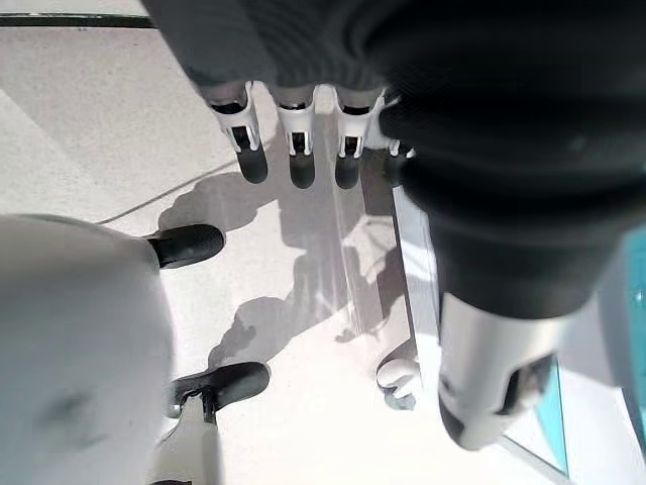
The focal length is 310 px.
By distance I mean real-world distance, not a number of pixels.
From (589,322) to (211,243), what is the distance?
1.757 ft

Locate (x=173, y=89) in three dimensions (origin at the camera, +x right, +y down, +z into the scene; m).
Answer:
(-0.255, -0.313, 0.548)

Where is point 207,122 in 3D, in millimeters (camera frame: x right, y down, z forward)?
(-204, -267, 572)

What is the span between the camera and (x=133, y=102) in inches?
20.96

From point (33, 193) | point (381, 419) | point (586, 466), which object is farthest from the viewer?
point (381, 419)

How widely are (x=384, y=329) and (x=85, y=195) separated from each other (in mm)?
621

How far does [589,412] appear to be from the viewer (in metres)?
0.306

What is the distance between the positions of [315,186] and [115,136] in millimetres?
357

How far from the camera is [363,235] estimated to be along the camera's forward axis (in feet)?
2.161

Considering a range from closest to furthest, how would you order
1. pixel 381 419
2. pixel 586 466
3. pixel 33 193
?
pixel 586 466 < pixel 33 193 < pixel 381 419

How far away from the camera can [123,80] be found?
52.4 centimetres

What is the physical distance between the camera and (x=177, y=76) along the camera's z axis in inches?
21.56

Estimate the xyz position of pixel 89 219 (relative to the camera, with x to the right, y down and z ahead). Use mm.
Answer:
(-391, -82, 532)

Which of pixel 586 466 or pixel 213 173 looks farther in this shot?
pixel 213 173

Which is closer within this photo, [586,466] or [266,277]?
[586,466]

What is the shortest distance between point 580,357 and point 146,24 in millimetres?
764

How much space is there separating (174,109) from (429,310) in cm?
56.5

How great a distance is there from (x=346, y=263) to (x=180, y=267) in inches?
12.76

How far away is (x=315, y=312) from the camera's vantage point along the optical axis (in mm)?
647

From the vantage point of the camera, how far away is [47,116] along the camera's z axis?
499 mm

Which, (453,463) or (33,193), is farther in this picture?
(453,463)

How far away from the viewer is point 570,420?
327mm

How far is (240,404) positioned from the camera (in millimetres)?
615
